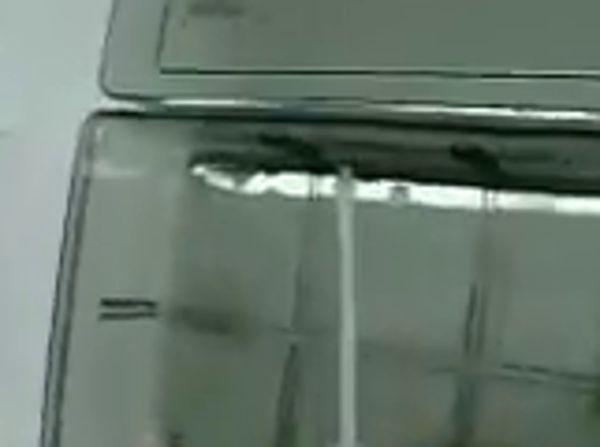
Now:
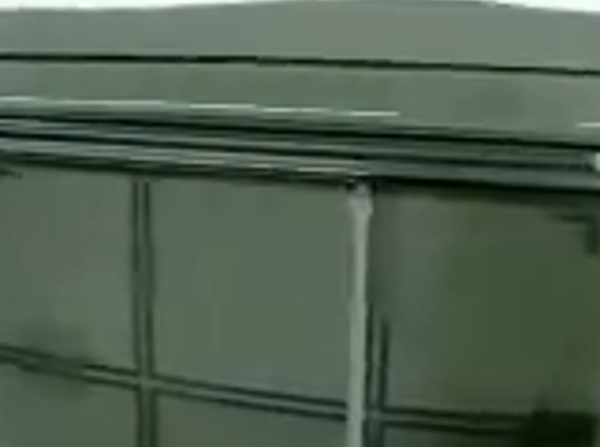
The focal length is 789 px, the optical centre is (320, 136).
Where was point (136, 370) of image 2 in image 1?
[287, 327]
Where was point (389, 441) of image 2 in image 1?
[483, 393]
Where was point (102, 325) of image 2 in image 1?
[265, 291]
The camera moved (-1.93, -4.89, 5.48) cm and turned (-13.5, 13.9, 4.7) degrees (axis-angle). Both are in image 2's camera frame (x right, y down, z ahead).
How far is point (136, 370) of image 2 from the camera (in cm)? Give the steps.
Same point in image 1: (287, 327)
Lens distortion: too large to triangulate
Depth ≈ 17.5 cm
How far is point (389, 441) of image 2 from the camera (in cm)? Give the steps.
Same point in image 1: (483, 393)
Lens distortion: too large to triangulate
Depth ≈ 16.3 cm
